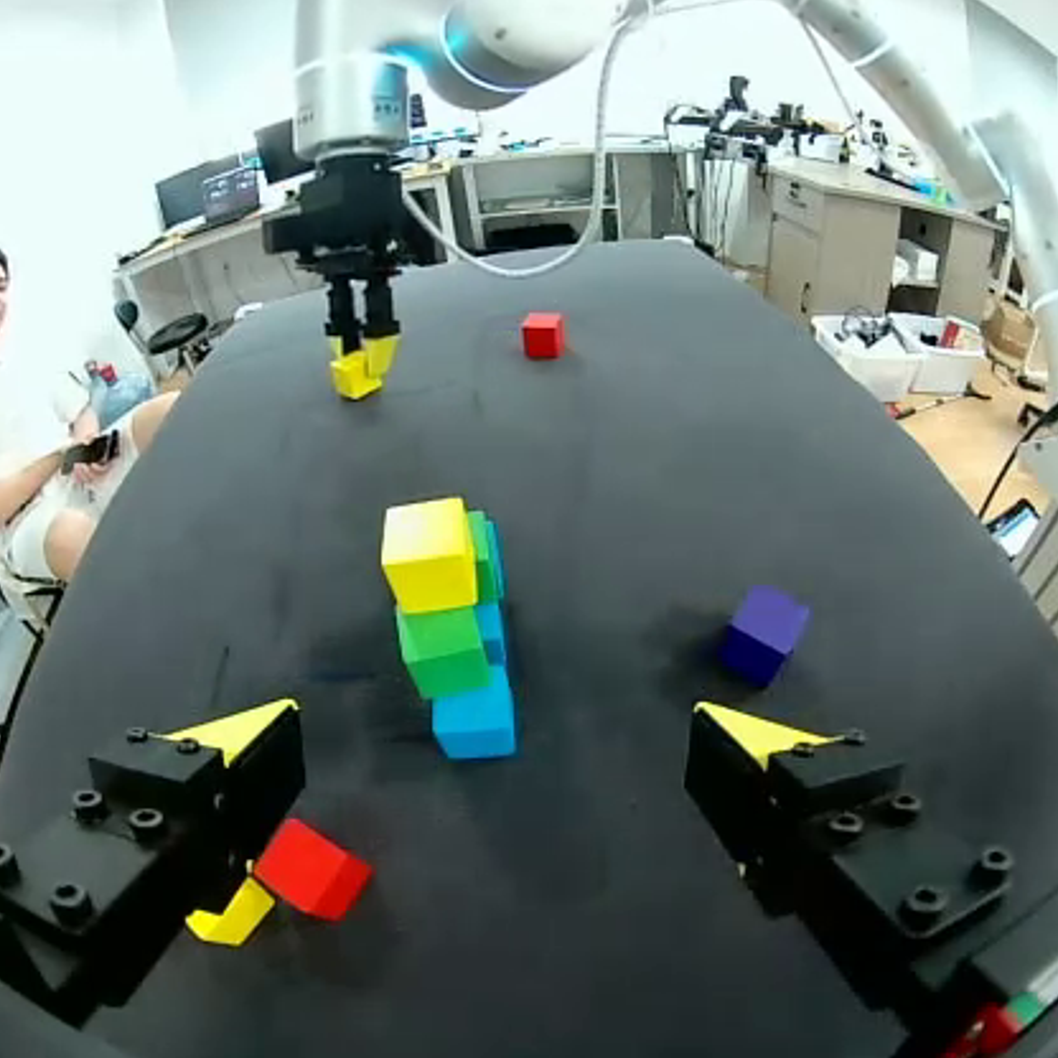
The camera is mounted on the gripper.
### Look at the red cube at pixel (306, 871): is the purple cube at pixel (764, 632) to its left or its right in the photo?
right

### In this image, would the blue cube at pixel (471, 721) be right or left of the red cube at pixel (306, 871)?
right

### Would a person carrying the purple cube at pixel (764, 632) over to the green cube at pixel (443, 649) have to move it toward the right or the left side of the photo?
left

### In the wrist camera's frame, what's the left/right, up/down and forward/back translation from the top yellow cube at pixel (425, 535) to the purple cube at pixel (764, 632)?
right by 0.14 metres, down by 0.04 metres, forward by 0.01 metres

### Is the green cube at pixel (443, 649) more than 0.07 metres in width? Reply YES or NO.
NO

### Compared with the green cube at pixel (443, 649), is the red cube at pixel (306, 871) down or up in the picture?
down

